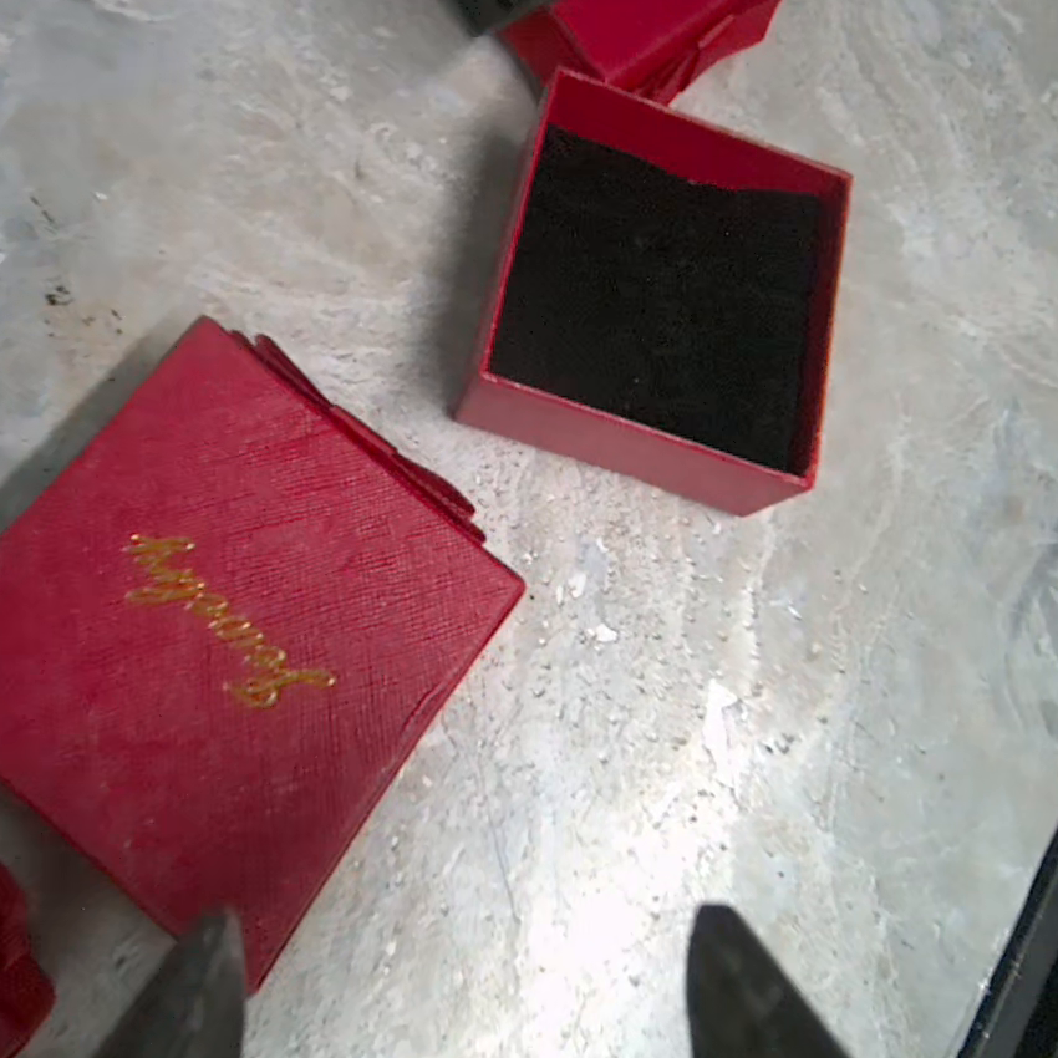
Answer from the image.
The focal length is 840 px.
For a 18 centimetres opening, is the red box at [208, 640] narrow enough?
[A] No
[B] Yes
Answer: B
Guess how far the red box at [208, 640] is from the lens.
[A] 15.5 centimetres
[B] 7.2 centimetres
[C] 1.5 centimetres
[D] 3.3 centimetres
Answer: A
